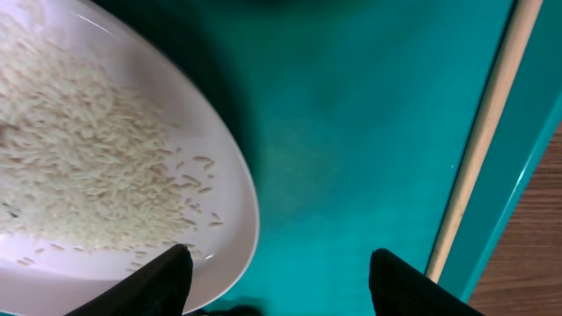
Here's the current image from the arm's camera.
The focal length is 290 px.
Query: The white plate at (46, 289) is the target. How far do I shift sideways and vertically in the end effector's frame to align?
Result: Left 5.4 inches / down 2.7 inches
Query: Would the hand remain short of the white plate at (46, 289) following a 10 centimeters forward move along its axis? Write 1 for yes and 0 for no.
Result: 0
